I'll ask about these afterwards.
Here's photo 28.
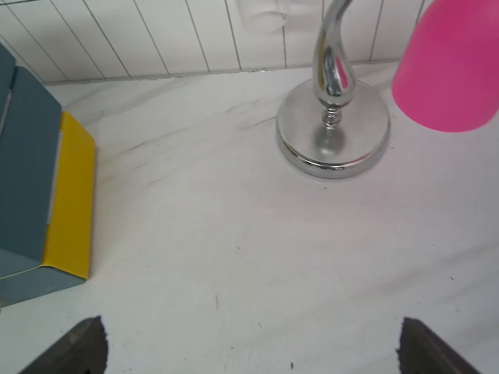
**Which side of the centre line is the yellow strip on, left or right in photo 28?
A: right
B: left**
B

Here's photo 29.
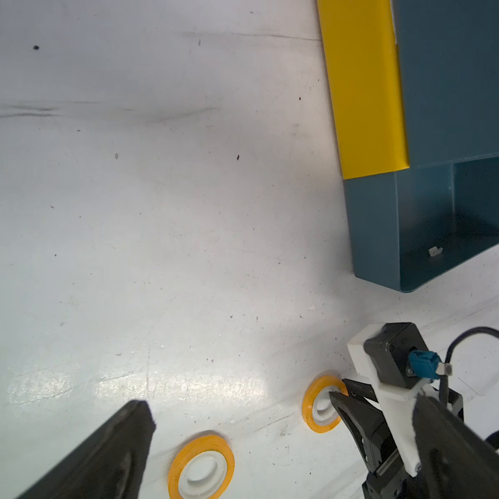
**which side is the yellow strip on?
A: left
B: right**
B

